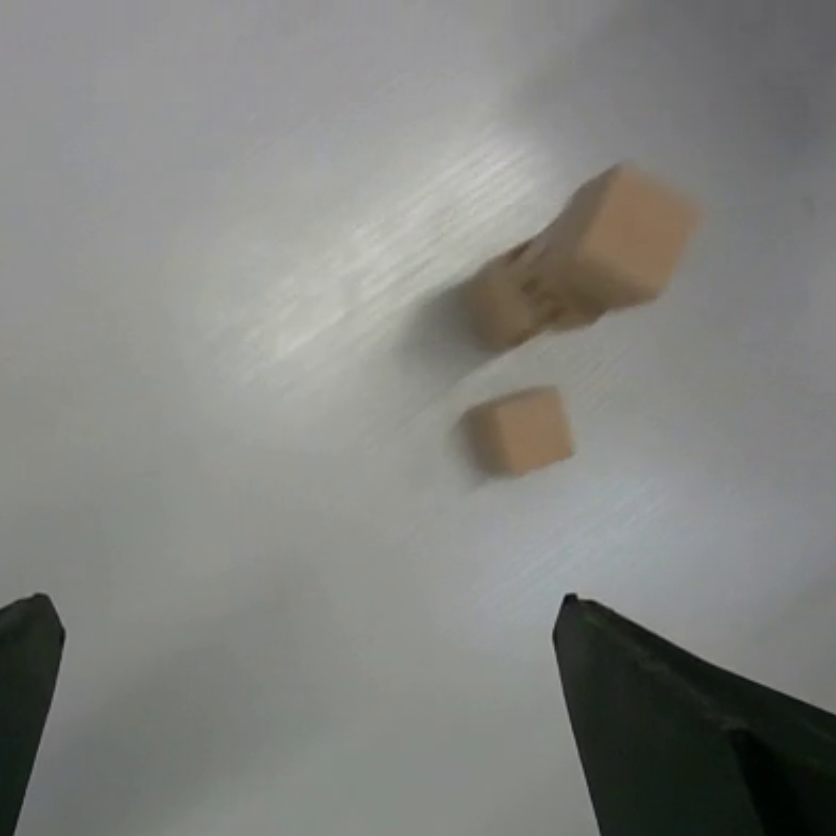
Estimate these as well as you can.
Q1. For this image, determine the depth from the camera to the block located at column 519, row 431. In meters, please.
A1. 0.335 m

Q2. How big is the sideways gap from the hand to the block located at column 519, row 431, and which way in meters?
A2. Right by 0.080 m

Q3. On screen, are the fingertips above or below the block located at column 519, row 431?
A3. Below

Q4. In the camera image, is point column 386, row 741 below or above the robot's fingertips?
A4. Below

